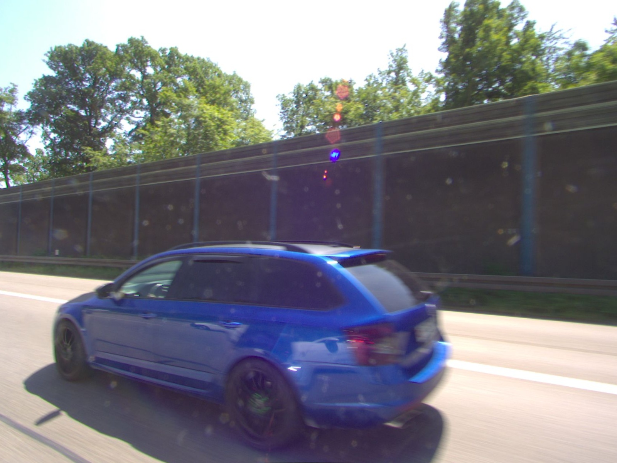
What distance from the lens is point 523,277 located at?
26.8 ft

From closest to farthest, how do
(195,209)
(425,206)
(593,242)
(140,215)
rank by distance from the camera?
(593,242) → (425,206) → (195,209) → (140,215)

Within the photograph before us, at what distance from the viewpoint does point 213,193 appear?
15.3 m

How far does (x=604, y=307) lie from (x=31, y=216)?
1109 inches

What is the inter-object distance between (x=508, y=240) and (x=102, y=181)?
18852 mm

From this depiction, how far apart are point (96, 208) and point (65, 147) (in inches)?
1325

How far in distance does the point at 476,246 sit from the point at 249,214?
795 centimetres

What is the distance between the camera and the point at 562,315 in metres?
7.57

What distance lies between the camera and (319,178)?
502 inches

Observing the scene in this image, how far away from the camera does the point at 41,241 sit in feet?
74.0

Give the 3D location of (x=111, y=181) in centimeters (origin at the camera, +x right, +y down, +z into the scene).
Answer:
(-1001, -243, 1920)

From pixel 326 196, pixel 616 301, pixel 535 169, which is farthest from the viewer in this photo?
pixel 326 196

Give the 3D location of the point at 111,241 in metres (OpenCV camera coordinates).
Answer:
(-9.83, 0.49, 18.83)

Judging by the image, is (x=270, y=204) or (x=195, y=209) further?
(x=195, y=209)

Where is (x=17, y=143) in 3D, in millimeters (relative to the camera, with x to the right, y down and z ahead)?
(-34343, -9924, 44658)

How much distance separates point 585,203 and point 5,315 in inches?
508

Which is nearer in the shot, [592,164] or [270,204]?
[592,164]

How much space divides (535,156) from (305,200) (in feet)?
22.2

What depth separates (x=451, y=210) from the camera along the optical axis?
10437 mm

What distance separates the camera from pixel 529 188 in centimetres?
958

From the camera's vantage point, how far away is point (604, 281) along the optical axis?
8.63m

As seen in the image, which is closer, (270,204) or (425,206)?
(425,206)

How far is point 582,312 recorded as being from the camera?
7834 millimetres
